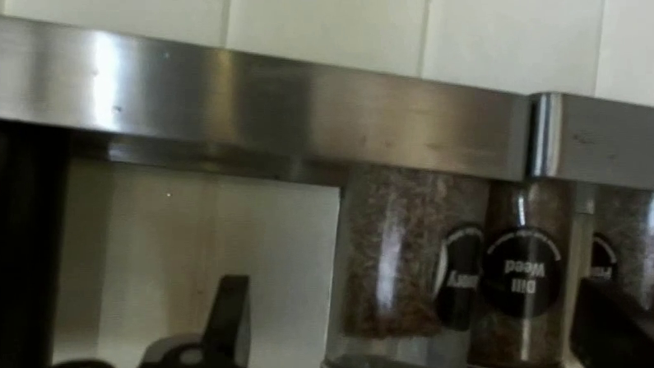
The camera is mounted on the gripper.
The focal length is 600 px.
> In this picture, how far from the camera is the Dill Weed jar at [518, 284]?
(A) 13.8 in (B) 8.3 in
B
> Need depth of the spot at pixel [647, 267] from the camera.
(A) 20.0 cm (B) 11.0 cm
A
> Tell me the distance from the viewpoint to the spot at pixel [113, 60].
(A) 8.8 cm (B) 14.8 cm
B
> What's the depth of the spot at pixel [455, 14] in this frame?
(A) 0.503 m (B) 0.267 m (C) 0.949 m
B
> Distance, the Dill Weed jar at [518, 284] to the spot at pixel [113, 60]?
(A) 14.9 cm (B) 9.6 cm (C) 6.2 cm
A
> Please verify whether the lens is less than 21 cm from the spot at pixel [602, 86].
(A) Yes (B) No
B
